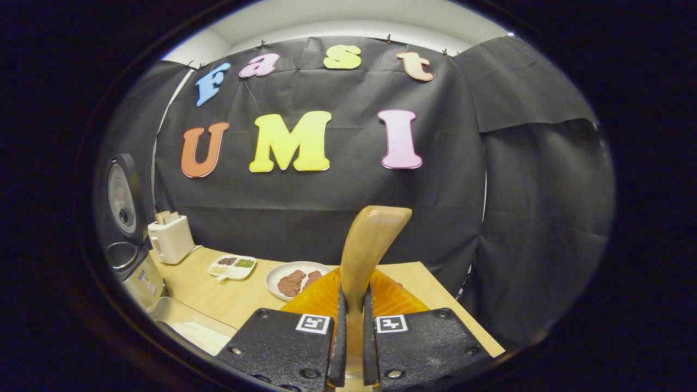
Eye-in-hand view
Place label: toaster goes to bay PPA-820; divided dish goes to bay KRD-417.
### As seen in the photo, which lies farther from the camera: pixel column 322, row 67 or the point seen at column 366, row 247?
Pixel column 322, row 67.

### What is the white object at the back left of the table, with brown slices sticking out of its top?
A toaster

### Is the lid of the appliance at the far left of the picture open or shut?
The lid is open.

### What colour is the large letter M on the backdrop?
The letter M is yellow.

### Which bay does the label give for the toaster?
PPA-820

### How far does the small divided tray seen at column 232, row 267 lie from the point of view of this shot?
Approx. 458 mm.

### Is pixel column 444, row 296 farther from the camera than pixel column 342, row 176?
No.

